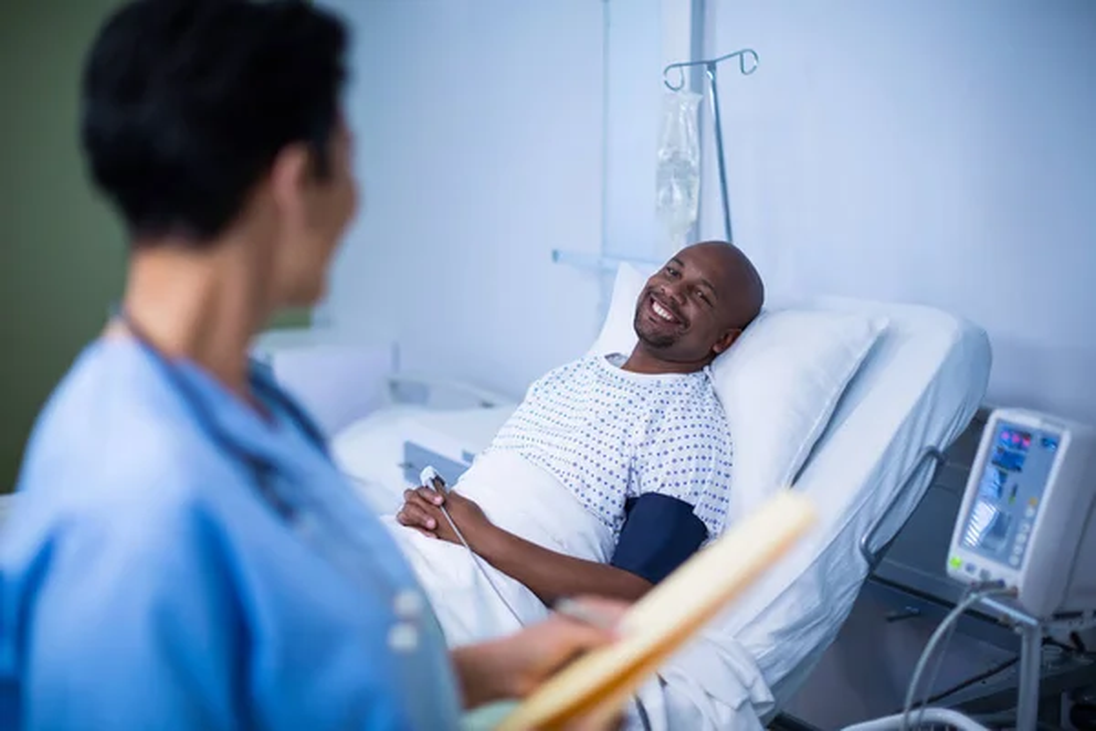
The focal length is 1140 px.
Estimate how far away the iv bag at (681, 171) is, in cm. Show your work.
Opposite edges: (678, 91), (676, 252)
Real size ≈ 32.8 cm
Apparent size = √((678 − 676)² + (252 − 91)²) = 161 px
Distance from the camera = focal length × real size ÷ apparent size = 1140 × 32.8 ÷ 161 = 232.2 cm
